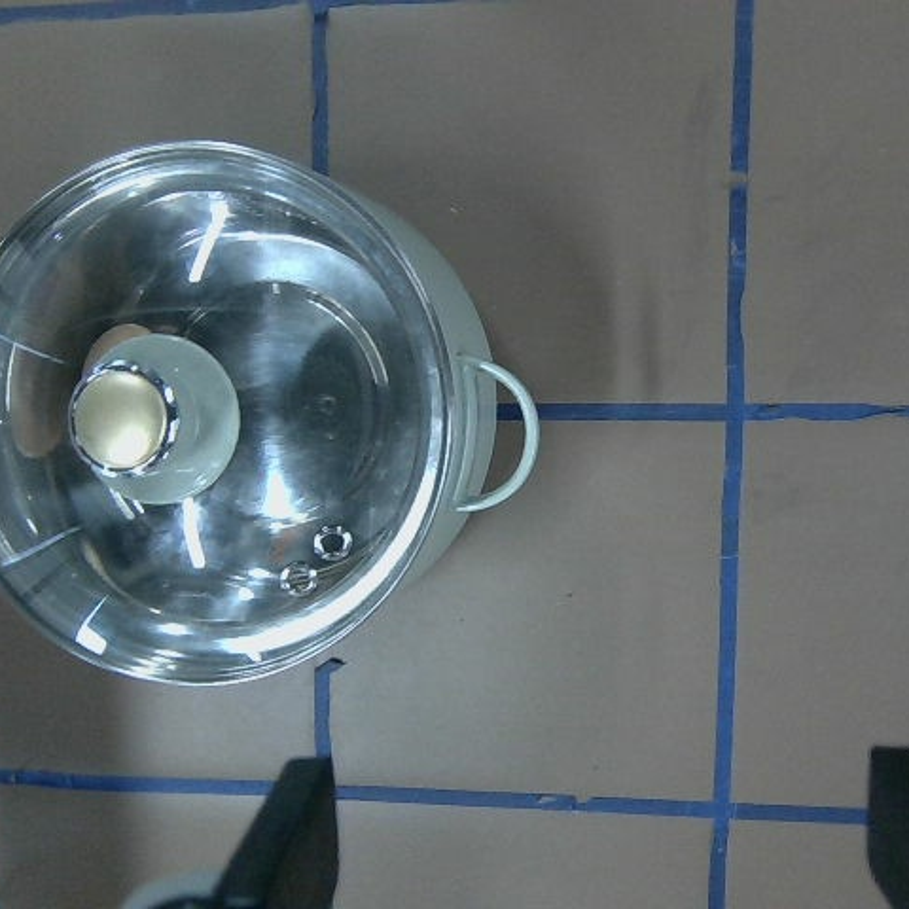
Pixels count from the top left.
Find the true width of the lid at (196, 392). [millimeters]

Looks like 238 mm.

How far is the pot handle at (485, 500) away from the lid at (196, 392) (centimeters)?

It's about 13.3 cm.

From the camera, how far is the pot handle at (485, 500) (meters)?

I'd estimate 0.404 m.

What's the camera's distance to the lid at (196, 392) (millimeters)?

Approximately 356 mm.

